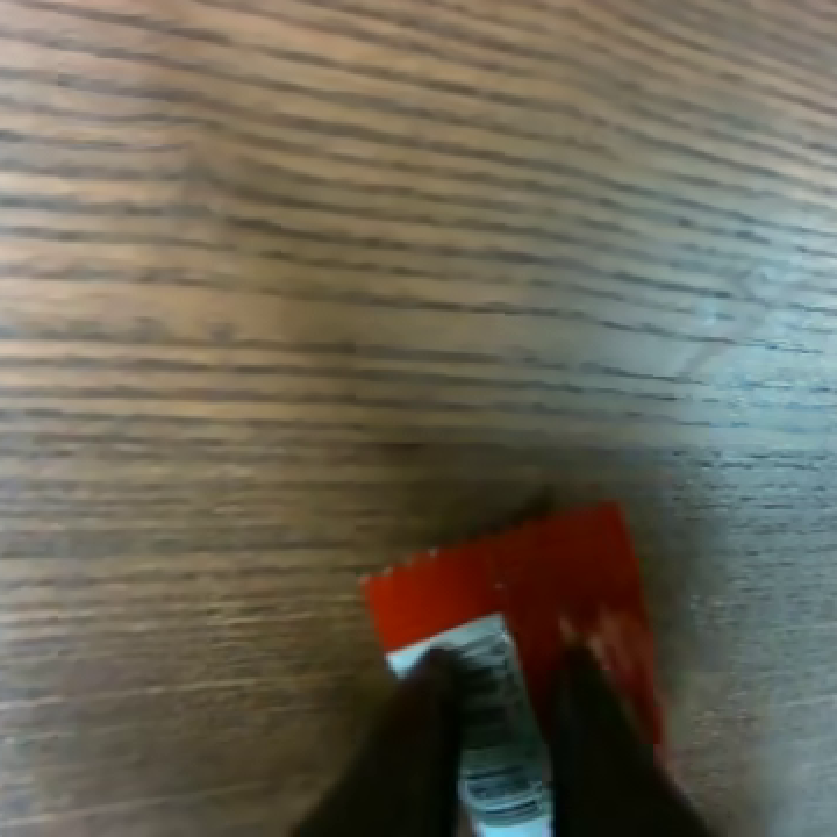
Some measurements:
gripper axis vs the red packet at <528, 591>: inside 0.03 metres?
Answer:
yep
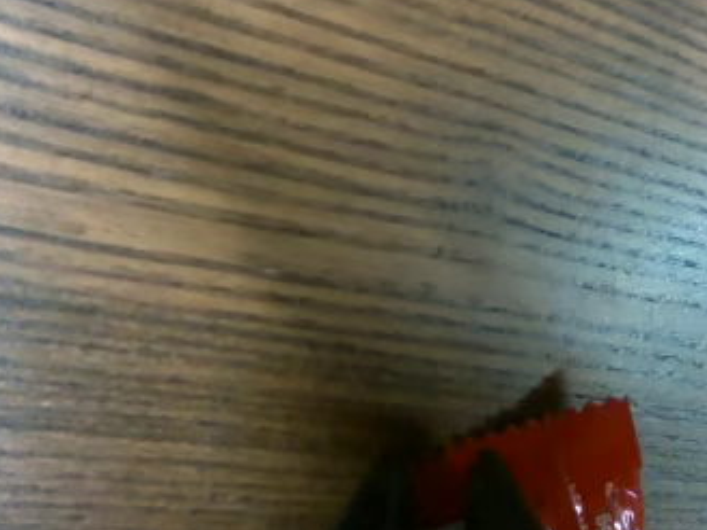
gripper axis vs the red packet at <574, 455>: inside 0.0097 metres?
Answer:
nope
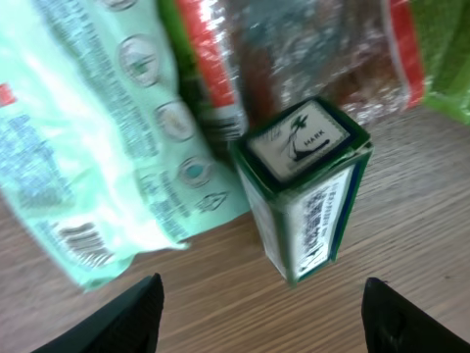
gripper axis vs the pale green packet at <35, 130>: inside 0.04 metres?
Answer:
nope
